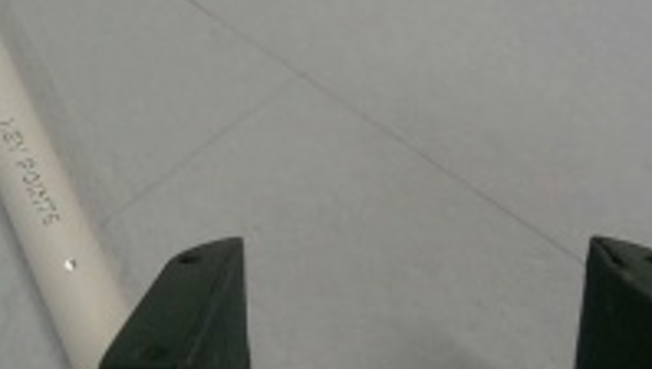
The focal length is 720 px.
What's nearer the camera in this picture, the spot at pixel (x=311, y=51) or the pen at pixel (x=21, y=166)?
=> the pen at pixel (x=21, y=166)
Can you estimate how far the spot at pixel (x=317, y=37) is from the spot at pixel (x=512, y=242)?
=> 71 millimetres
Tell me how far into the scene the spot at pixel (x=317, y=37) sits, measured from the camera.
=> 178 millimetres
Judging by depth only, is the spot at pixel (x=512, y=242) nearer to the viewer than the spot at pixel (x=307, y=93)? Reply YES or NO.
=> YES
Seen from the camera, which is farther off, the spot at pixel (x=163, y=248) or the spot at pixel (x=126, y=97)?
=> the spot at pixel (x=126, y=97)
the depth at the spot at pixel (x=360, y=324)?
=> 131 millimetres
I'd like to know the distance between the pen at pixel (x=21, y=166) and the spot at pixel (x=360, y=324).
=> 70 millimetres
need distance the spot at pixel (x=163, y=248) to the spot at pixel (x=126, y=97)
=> 43 millimetres
